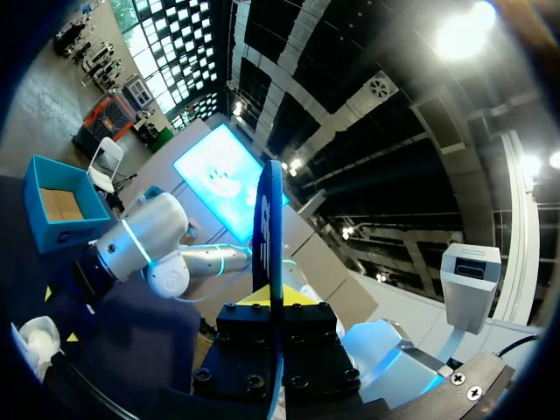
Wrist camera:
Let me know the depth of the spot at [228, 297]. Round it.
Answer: About 200 cm.
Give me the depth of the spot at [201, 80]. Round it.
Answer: About 704 cm.
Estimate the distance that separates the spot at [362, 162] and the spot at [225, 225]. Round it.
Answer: About 600 cm.
